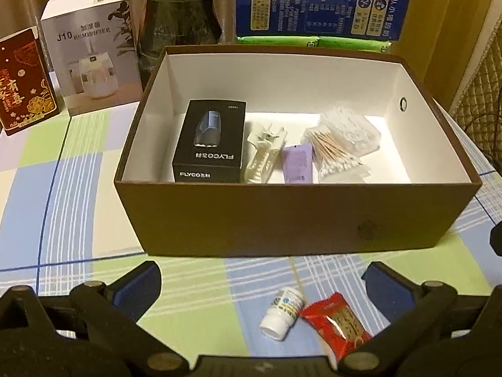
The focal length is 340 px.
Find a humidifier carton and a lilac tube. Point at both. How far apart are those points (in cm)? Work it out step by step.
Humidifier carton: at (92, 45), depth: about 41.8 cm
Lilac tube: at (297, 164), depth: about 41.7 cm
Difference in the image plane: about 34.3 cm
Depth difference = 41.8 - 41.7 = 0.1 cm
Straight-line distance = sqrt(difference in the image plane^2 + depth difference^2) = sqrt(34.3^2 + 0.1^2) = 34.3 cm
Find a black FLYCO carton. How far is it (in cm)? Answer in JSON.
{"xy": [210, 142], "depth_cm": 39.8}
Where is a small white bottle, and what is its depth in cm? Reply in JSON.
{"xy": [283, 312], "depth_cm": 29.0}
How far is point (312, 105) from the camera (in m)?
0.503
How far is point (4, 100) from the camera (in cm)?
40.4
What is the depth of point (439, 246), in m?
0.372
